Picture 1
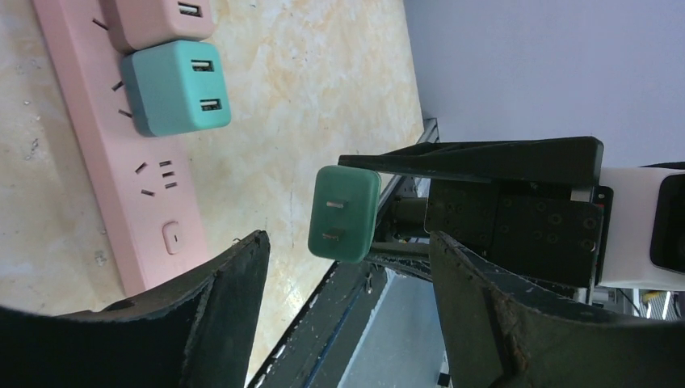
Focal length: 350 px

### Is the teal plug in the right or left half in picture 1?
Left.

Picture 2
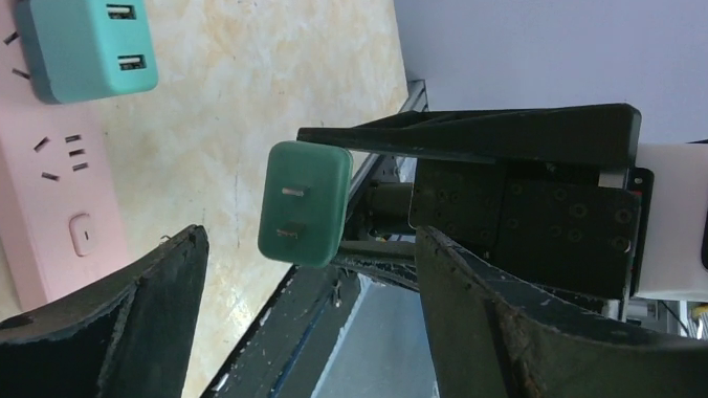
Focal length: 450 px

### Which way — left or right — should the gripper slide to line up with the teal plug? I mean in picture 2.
Left.

